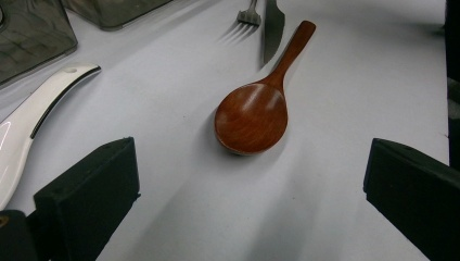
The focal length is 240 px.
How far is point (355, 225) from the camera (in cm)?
12.5
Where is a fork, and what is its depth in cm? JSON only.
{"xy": [247, 16], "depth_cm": 23.0}
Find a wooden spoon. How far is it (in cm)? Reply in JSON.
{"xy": [251, 112], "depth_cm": 13.8}
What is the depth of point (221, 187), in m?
0.13
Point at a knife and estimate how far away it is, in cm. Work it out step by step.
Pixel: (273, 25)
Edges: (263, 31), (282, 33)
Span in the image = √((282 - 263)² + (33 - 31)²) = 19 px
Actual span ≈ 1.8 cm
Distance = focal length · actual span / span in the image = 240 · 1.8 / 19 = 22.7 cm
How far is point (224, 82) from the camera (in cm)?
17.5
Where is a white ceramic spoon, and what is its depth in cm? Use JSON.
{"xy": [20, 126], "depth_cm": 11.5}
